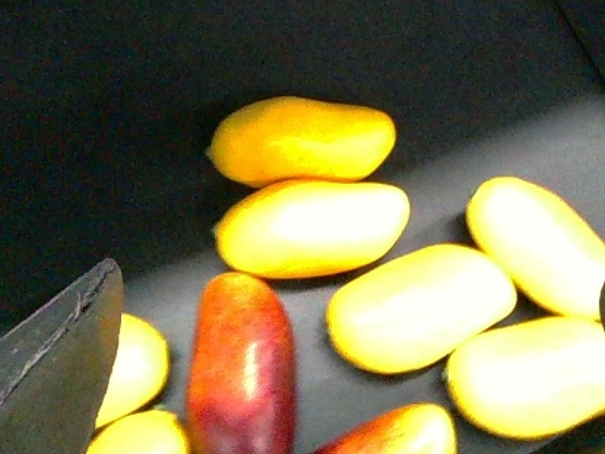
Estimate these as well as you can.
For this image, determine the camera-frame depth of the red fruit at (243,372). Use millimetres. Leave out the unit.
304
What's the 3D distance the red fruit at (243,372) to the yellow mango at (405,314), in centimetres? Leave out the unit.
9.6
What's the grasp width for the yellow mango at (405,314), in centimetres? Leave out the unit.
6.2
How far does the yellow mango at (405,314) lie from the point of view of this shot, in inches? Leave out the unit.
13.0
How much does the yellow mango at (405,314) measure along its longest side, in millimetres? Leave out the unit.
109
